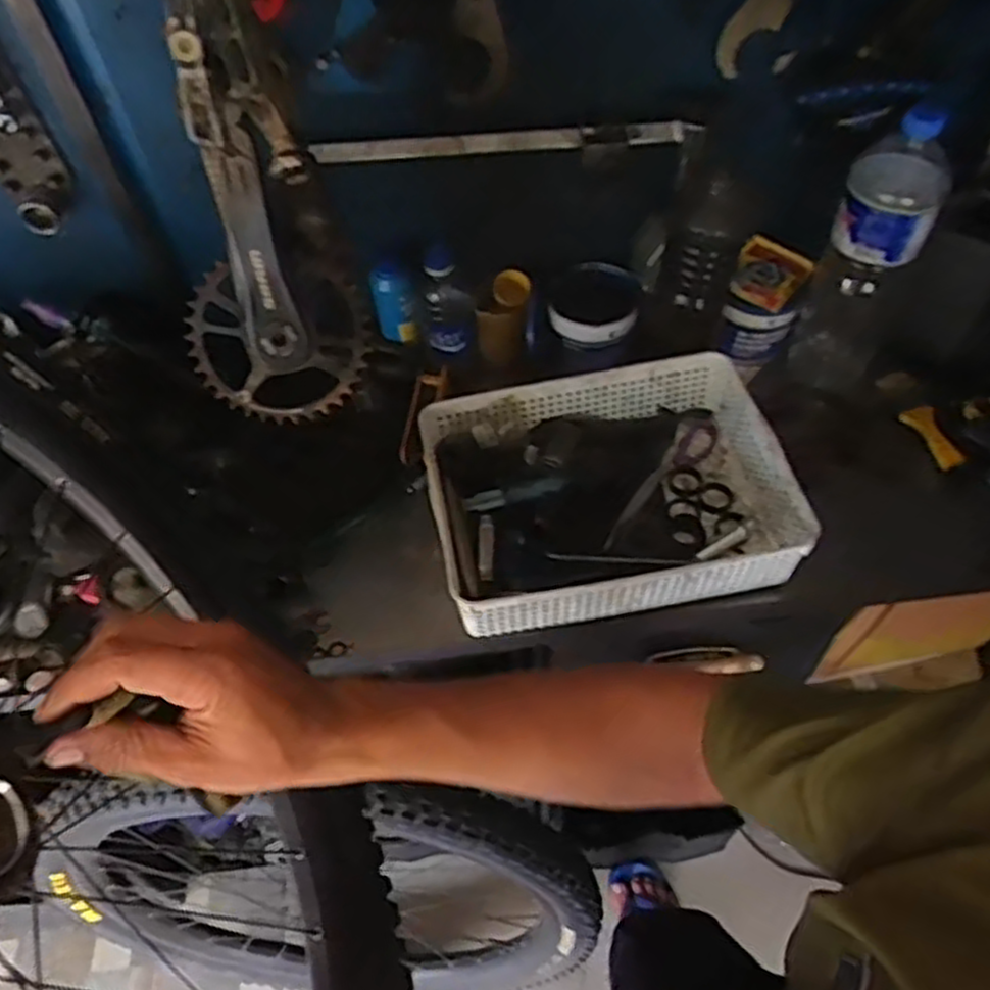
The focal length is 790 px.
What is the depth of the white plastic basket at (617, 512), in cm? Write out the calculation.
Edge pixels: (435, 527), (789, 464)
Actual span ≈ 35.5 cm
Apparent span = √((789 − 435)² + (527 − 464)²) = 360 px
Distance = focal length × actual span ÷ apparent span = 790 × 35.5 ÷ 360 = 77.9 cm
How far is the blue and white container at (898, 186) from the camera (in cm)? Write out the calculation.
Edge pixels: (933, 106), (859, 264)
Actual span ≈ 16.1 cm
Apparent span = √((933 − 859)² + (264 − 106)²) = 174 px
Distance = focal length × actual span ÷ apparent span = 790 × 16.1 ÷ 174 = 73.1 cm
